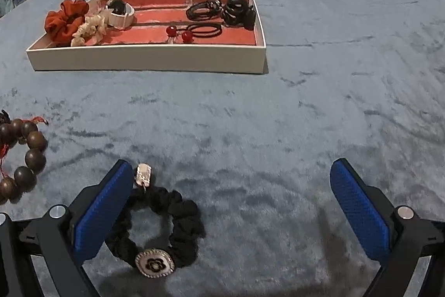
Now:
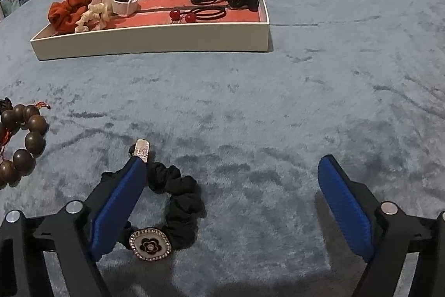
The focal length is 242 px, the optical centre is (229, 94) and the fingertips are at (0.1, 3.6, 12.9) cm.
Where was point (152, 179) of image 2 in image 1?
[154, 202]
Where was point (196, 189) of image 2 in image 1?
[196, 211]
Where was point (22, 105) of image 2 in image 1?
[19, 120]
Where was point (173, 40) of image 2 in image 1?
[170, 58]
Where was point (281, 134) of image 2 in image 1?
[276, 159]
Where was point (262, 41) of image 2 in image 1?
[257, 64]
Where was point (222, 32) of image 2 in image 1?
[219, 54]
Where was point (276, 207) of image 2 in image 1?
[270, 228]
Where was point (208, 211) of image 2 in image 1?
[208, 231]
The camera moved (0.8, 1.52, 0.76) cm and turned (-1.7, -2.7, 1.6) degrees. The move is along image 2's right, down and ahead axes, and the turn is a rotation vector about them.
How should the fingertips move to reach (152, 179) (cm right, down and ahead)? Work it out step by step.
In image 1: (154, 202)
Lens distortion: too large to triangulate
Depth ≈ 14.1 cm
Right of the camera ≈ -4.9 cm
Down from the camera ≈ 5.4 cm
Offset = (right, down, depth) - fingertips = (-4.9, 5.4, 14.1) - (0.1, 3.6, 12.9) = (-5.0, 1.8, 1.2) cm
Between the fingers? no
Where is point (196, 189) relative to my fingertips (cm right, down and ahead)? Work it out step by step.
In image 1: (196, 211)
Lens distortion: large, but it has little effect on this depth
Corrected for the turn = (196, 211) rotated by (1.7, 2.7, -1.6) degrees = (211, 202)
Parallax in x = 211 - 196 = 15 px
Pixels from centre = 211 - 229 = -18 px
Depth = (focal length * move right - pixels from centre * move ahead) / parallax = (242 * 0.8 - (-18) * 0.76) / 15 = (193.6 - (-13.68)) / 15 = 207.28 / 15 = 13.8 cm
Right of the camera ≈ -2.0 cm
Down from the camera ≈ 5.8 cm
Offset = (right, down, depth) - fingertips = (-2.0, 5.8, 13.8) - (0.1, 3.6, 12.9) = (-2.1, 2.2, 0.9) cm
Between the fingers? no
